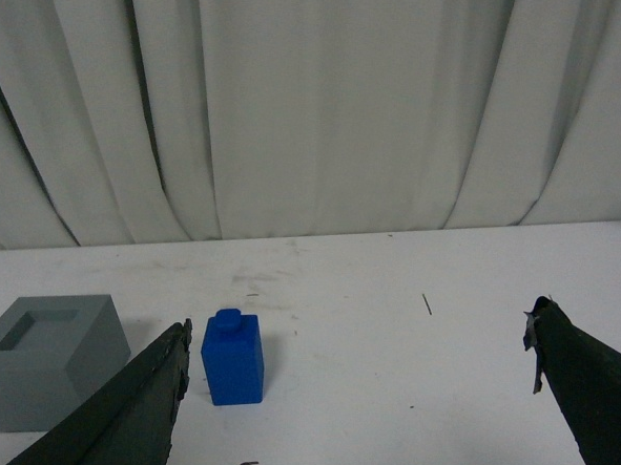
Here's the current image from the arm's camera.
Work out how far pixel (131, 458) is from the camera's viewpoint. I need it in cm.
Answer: About 7.4 centimeters.
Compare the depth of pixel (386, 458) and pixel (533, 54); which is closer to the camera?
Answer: Pixel (386, 458).
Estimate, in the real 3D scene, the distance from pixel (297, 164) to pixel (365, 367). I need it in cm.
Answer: About 26.7 centimeters.
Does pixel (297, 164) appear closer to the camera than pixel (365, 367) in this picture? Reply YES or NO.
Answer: NO.
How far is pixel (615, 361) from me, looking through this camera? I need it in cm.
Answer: About 7.8 centimeters.
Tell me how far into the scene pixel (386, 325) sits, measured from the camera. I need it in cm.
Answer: About 46.6 centimeters.
